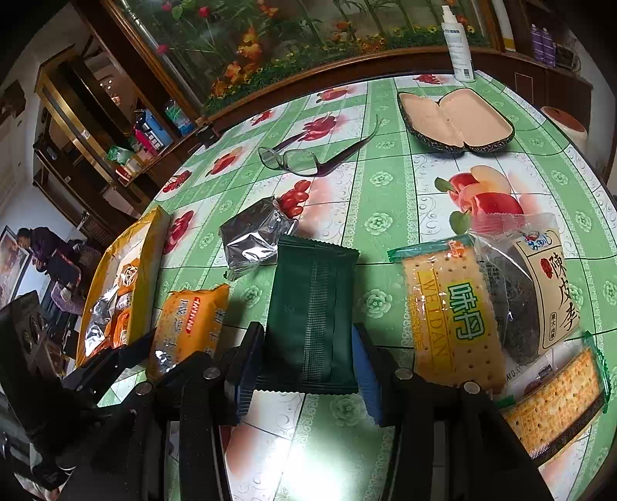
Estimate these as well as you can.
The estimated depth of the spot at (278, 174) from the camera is 29.2 cm.
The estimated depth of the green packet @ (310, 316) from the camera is 11.8 cm.
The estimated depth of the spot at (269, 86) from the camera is 99.3 cm.
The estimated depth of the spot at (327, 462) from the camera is 10.1 cm.
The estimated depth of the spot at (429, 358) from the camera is 10.0 cm.
